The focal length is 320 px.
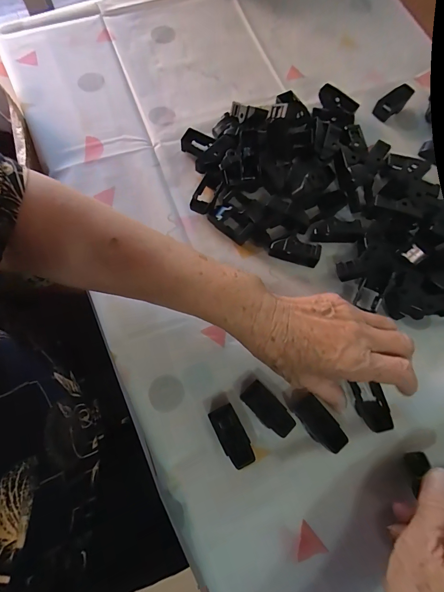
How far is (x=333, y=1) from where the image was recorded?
45.2 cm

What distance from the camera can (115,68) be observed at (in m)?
0.404

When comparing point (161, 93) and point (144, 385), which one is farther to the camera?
point (161, 93)

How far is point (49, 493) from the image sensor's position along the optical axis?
0.927 ft

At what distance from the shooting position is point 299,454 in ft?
0.926

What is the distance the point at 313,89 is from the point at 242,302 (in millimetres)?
324

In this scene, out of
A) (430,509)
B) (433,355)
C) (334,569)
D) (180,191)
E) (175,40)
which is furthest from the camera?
(175,40)

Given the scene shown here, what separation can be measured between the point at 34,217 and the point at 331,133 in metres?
0.319

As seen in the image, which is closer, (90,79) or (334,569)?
(334,569)

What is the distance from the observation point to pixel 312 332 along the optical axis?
0.248m

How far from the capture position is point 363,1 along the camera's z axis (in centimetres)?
45.3

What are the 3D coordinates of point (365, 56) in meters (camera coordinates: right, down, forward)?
(0.188, -0.314, 0.420)

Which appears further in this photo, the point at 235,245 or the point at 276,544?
the point at 235,245

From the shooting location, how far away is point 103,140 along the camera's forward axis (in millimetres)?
371

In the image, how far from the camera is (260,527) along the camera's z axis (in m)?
0.262

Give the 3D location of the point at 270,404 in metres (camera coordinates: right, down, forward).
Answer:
(0.042, 0.095, 0.281)

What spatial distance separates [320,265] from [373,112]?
0.220m

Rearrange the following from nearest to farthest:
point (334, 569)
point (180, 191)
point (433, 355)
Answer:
point (334, 569) < point (433, 355) < point (180, 191)

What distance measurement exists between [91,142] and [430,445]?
46.4cm

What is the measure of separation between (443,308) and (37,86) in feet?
1.674

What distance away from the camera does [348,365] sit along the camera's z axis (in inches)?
9.32

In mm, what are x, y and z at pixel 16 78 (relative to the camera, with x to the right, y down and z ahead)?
(-254, -268, 396)

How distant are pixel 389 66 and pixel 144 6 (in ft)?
1.105
